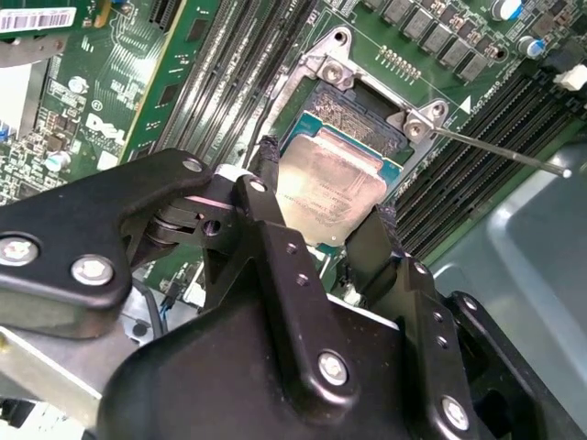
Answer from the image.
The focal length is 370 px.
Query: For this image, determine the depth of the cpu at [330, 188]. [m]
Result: about 0.143 m
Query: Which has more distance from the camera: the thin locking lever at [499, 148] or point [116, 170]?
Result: the thin locking lever at [499, 148]
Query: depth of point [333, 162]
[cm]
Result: about 13.7 cm
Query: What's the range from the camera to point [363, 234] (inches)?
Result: about 5.9 in
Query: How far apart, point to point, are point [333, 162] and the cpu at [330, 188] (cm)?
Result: about 1.1 cm
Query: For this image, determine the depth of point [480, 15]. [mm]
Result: about 146 mm
